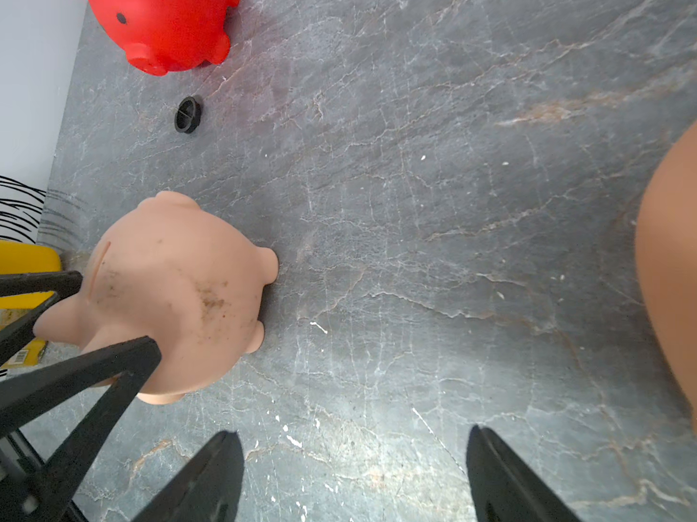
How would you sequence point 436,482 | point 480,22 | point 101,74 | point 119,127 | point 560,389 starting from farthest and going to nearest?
point 101,74
point 119,127
point 480,22
point 436,482
point 560,389

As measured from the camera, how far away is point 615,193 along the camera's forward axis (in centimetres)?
14.5

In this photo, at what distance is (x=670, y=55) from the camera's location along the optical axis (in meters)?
0.14

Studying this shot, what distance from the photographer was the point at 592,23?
15.8 centimetres

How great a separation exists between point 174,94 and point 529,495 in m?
0.43

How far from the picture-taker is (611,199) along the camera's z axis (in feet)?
0.48

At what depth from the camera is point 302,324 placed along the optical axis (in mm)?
226

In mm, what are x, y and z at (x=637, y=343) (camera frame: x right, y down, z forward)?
(123, 33, 134)

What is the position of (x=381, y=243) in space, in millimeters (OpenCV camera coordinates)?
(21, -10, 203)

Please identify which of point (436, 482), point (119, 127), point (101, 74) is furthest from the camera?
point (101, 74)

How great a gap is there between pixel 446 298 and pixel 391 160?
0.294 feet

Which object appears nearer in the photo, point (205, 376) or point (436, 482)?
point (436, 482)

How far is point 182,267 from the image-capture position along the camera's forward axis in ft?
0.58

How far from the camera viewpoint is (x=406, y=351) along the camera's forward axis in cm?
18.5

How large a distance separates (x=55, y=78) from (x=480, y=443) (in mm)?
784

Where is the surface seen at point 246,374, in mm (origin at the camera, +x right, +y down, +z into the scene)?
(-78, 82, 247)

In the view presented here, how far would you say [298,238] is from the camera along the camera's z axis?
23.8 cm

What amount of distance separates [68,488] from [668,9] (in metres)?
0.32

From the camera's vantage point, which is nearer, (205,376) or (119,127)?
(205,376)

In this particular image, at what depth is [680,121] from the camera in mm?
136

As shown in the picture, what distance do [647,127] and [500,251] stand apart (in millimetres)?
79

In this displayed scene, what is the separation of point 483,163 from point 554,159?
1.32 inches

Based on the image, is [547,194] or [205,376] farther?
[205,376]
